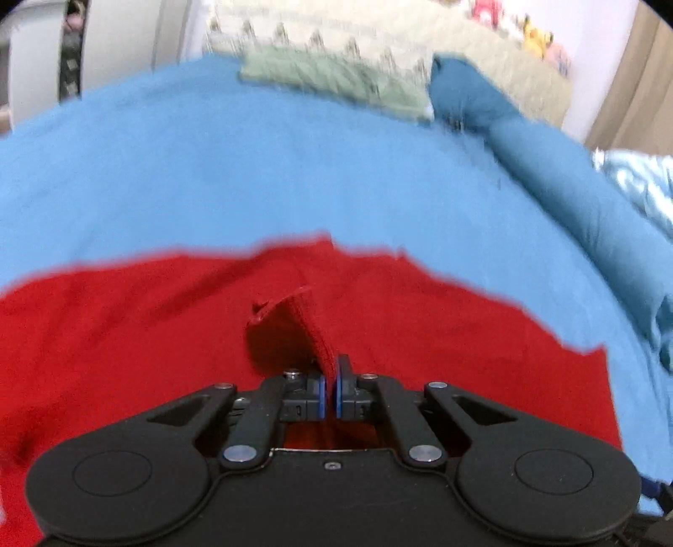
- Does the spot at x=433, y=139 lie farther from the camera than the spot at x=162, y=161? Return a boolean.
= True
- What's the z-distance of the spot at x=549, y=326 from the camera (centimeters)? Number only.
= 31.1
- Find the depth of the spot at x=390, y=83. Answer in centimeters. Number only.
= 85.3
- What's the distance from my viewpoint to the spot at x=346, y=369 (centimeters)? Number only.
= 12.3
